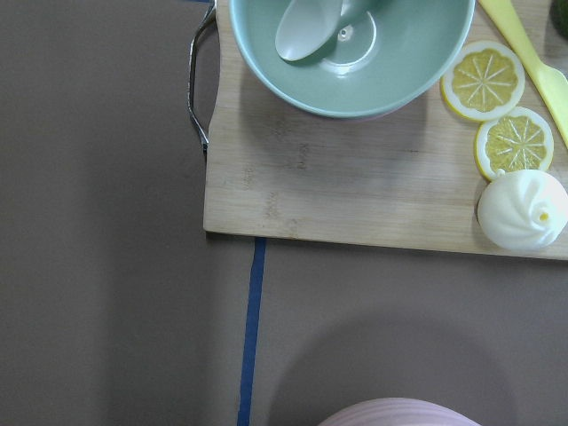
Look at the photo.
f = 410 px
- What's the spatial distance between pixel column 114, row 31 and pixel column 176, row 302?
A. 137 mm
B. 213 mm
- B
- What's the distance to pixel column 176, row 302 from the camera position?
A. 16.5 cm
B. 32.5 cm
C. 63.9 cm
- B
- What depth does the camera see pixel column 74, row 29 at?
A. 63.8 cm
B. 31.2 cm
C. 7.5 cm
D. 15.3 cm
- B
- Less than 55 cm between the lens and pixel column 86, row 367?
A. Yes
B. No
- A
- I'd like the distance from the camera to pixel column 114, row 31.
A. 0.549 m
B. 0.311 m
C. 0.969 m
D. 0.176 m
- B
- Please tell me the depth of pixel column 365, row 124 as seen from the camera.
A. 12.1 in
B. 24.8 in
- A
